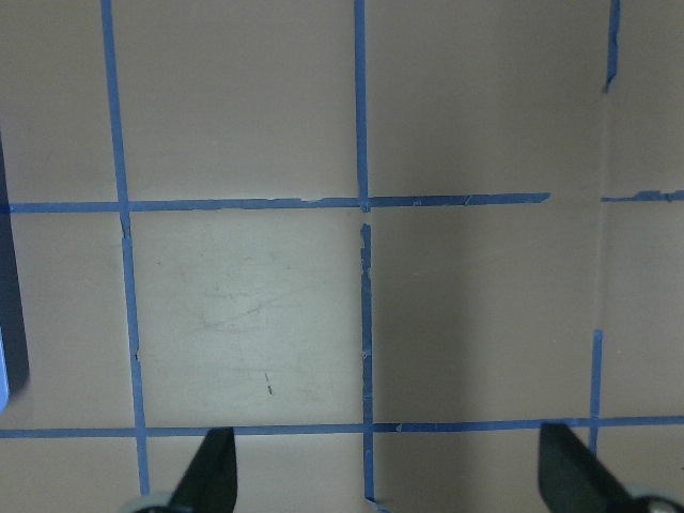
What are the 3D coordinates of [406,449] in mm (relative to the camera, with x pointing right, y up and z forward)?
(66, -204, 529)

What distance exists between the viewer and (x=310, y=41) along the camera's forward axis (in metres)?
0.470

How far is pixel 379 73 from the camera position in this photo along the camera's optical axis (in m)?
0.474

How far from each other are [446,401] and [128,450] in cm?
34.1

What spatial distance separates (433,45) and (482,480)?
17.78 inches

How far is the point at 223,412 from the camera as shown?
1.710 feet

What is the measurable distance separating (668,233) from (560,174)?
5.01 inches

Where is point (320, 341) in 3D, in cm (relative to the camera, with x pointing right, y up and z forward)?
(-2.6, -8.6, 51.2)

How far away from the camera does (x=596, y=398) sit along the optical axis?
523mm

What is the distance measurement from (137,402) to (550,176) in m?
0.481

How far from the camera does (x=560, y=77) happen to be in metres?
0.476

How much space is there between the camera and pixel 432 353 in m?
0.514

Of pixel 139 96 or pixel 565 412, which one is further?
pixel 565 412

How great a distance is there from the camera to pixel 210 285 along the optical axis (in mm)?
502

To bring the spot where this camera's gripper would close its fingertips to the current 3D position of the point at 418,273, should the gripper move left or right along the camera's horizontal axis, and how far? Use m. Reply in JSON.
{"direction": "right", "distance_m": 0.062}

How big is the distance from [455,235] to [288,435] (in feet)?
0.896

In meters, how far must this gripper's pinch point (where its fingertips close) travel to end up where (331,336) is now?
0.352

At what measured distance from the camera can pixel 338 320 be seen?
50.8 centimetres

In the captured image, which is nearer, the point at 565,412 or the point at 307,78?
the point at 307,78

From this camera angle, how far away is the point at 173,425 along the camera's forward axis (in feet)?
1.716

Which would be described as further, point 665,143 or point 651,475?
point 651,475

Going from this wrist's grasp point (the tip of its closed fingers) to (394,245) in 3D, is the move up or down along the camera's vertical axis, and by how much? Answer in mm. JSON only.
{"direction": "up", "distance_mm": 71}

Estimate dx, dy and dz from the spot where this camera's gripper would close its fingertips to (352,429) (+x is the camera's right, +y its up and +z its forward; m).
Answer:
(-0.005, -0.123, 0.365)

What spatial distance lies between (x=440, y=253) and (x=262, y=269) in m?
0.181

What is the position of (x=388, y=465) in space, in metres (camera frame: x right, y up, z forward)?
(0.047, -0.222, 0.531)
